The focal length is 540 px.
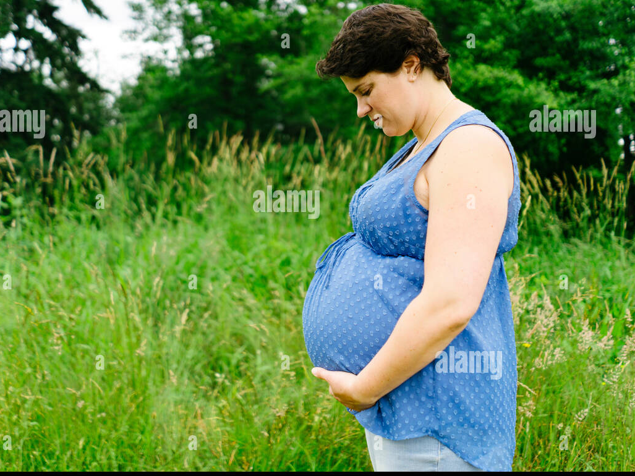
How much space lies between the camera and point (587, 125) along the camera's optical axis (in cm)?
617

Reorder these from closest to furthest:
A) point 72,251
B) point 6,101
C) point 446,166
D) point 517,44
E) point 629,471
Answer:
point 446,166 < point 629,471 < point 72,251 < point 517,44 < point 6,101

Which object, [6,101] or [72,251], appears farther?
[6,101]

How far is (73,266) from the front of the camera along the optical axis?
375cm

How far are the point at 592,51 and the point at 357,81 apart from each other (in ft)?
19.7

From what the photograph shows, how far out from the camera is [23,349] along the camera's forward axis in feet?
8.84

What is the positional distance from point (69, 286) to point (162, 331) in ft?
2.55

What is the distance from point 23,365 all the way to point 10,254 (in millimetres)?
1013

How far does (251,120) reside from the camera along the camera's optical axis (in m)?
12.7

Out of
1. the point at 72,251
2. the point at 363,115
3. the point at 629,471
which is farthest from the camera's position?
the point at 72,251

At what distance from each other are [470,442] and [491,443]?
7 cm

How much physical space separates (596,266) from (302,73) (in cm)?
763

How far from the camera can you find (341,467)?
2.44 m

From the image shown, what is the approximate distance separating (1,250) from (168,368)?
1.59m

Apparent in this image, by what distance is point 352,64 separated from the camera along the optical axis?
1282 mm

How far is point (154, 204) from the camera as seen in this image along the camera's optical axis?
18.2 ft

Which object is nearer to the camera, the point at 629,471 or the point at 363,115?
the point at 363,115

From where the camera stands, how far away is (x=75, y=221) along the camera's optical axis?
14.2 feet

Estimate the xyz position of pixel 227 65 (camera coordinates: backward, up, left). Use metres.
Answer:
(-12.34, 3.97, 2.06)

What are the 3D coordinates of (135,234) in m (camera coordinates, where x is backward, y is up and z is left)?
(-4.29, 0.03, 1.47)

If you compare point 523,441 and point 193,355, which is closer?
point 523,441

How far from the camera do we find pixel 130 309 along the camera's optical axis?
284 cm

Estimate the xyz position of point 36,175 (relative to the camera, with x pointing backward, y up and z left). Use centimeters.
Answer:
(-783, 92, 417)
